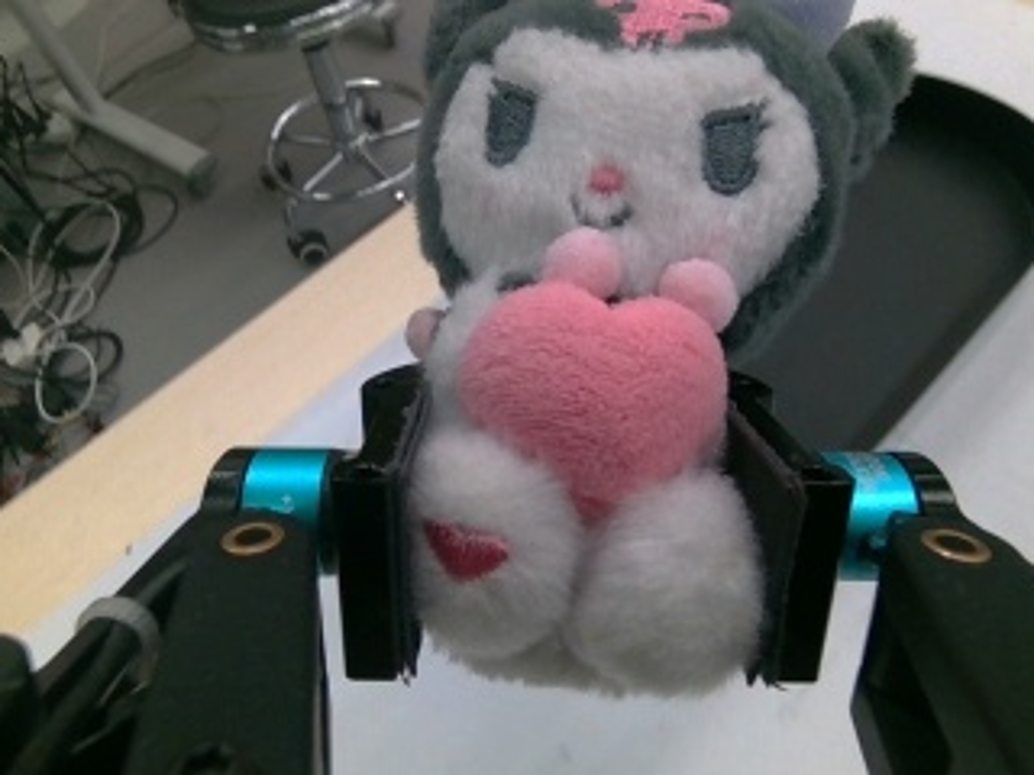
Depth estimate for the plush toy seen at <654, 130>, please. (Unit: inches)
About 3.0 inches from the camera.
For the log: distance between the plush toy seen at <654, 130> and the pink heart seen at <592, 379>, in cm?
Looks like 3.0 centimetres.
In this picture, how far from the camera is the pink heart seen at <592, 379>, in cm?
I'd say 6.7 centimetres.
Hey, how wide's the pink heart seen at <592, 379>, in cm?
Around 2.5 centimetres across.
